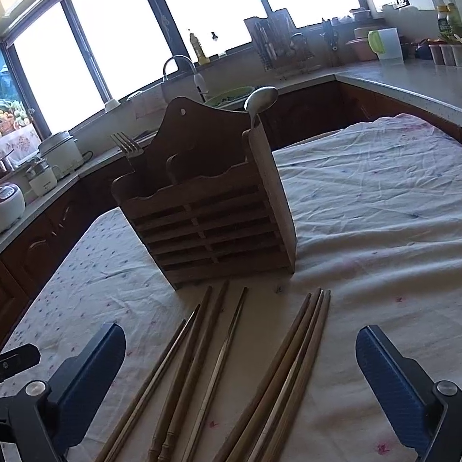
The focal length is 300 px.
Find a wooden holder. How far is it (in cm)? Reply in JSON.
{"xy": [214, 220], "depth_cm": 26.9}
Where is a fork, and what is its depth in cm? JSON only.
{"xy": [129, 147], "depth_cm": 30.3}
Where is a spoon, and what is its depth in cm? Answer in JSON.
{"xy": [260, 97], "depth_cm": 26.0}
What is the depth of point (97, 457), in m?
0.173
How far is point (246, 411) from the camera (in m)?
0.180
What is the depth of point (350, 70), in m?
1.063
